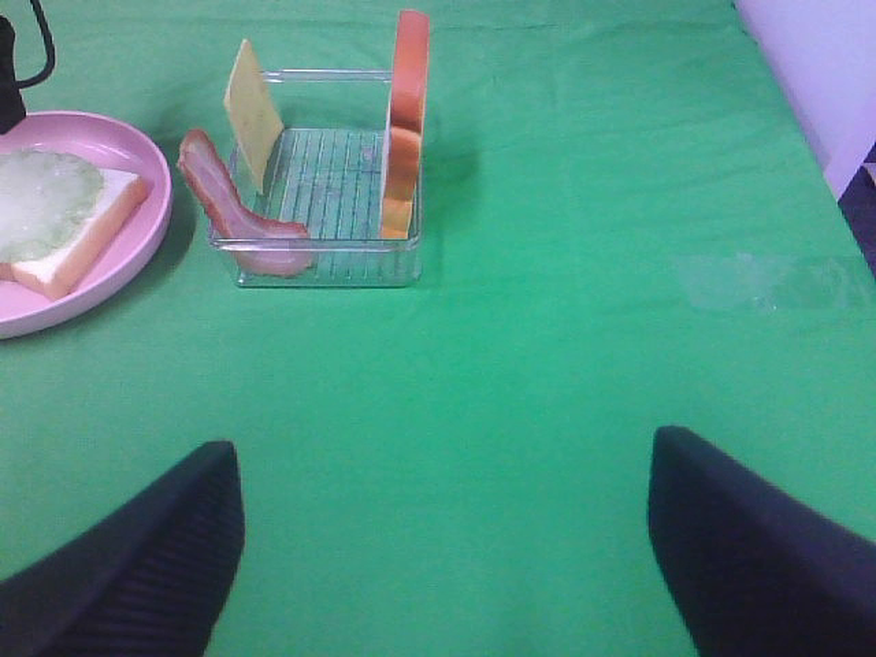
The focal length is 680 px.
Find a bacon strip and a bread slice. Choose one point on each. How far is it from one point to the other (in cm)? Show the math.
Bacon strip: pixel (201, 167), depth ~ 41.8 cm
Bread slice: pixel (52, 274), depth ~ 43.5 cm
Gap in the image plane ~ 11.8 cm
Depth gap = 43.5 - 41.8 = 1.7 cm
Total distance = sqrt(gap in the image plane**2 + depth gap**2) = sqrt(11.8**2 + 1.7**2) = 11.9 cm
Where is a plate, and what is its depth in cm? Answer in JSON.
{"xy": [107, 143], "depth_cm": 52.6}
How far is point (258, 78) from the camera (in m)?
0.524
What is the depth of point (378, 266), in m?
0.454
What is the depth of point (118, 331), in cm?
43.3
